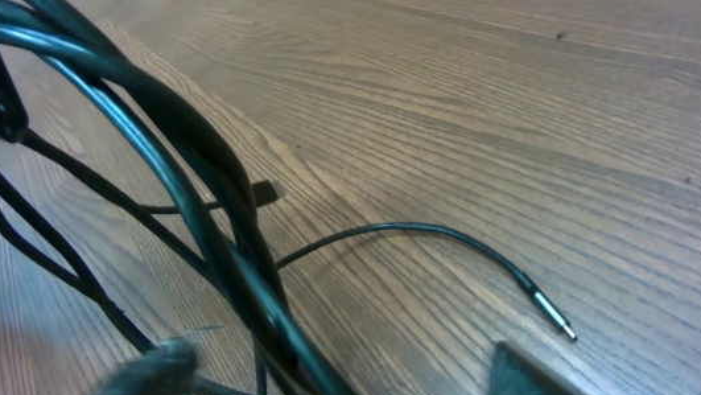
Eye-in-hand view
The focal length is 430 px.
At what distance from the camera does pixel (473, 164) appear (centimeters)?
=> Its depth is about 31.3 cm.
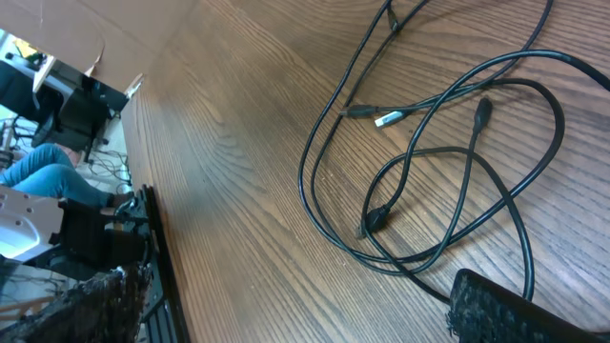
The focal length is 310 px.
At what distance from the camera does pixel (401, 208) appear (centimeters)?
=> Its depth is about 28.9 cm.
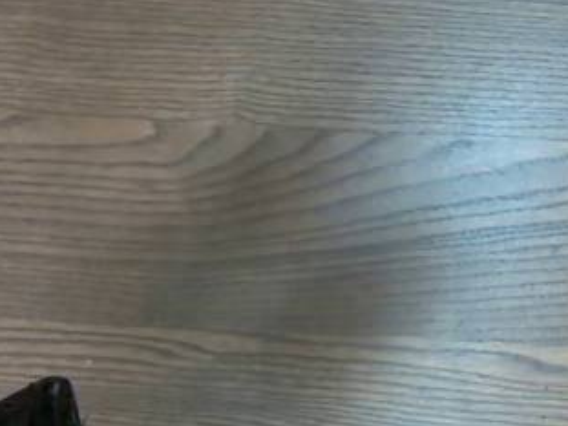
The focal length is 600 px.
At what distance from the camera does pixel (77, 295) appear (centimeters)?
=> Its depth is about 37.8 cm.
